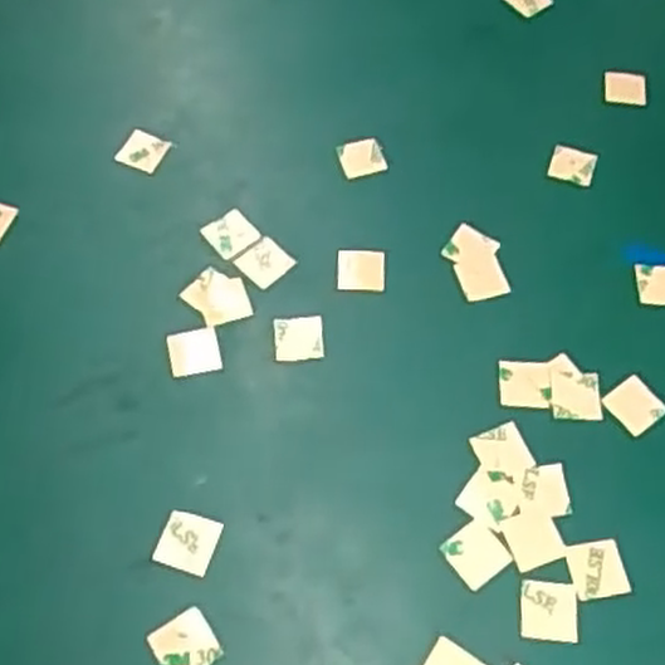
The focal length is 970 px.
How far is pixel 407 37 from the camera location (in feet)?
1.22

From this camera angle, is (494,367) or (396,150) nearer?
(494,367)

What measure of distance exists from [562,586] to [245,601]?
0.09 metres

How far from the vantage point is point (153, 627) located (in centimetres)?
26.6

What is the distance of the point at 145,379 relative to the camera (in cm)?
30.3

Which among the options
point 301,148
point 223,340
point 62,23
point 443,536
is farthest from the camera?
point 62,23

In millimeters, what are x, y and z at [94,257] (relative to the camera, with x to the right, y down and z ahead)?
(-79, -25, 324)

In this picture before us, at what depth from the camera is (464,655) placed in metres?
0.26

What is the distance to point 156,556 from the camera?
27.5 centimetres

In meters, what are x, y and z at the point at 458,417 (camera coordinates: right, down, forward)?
(0.039, 0.026, 0.296)

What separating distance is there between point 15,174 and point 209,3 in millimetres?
112

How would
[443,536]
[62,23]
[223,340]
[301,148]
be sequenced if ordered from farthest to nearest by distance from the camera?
[62,23]
[301,148]
[223,340]
[443,536]

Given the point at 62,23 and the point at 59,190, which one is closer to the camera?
the point at 59,190

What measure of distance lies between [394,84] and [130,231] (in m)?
0.11

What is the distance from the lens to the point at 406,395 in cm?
30.0

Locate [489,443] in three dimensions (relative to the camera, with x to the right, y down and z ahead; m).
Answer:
(0.047, 0.033, 0.292)

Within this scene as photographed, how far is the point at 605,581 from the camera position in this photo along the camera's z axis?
0.897 ft

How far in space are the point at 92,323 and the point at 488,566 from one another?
0.14 metres

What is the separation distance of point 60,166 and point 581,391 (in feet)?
0.64

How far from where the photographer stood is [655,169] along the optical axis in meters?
0.35

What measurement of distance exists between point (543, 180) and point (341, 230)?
77mm

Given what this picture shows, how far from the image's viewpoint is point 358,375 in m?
0.30

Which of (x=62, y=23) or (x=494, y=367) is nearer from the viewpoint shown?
(x=494, y=367)
